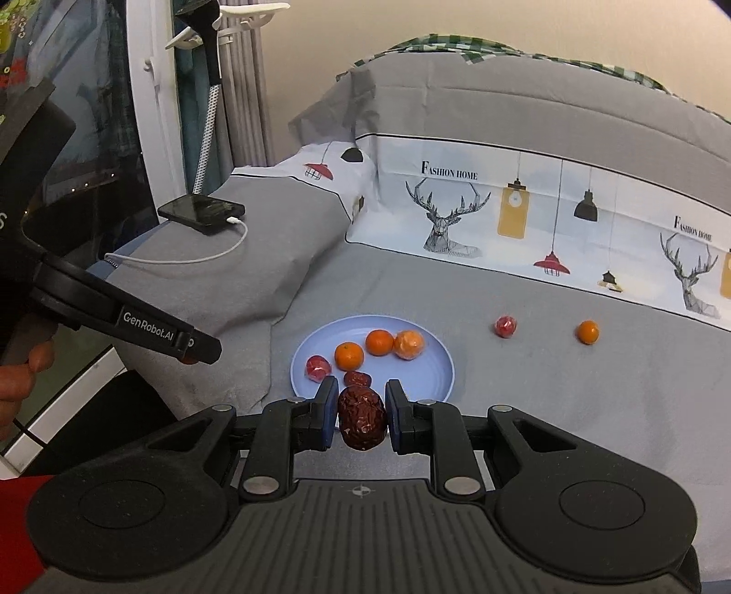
<question>Could a parallel gripper set to 6.5 cm close around the large orange near (410, 343)? Reply YES or NO.</question>
<answer>YES</answer>
<question>The phone near (204, 213) is how far from the camera? No need to be exact.</question>
<answer>46 cm</answer>
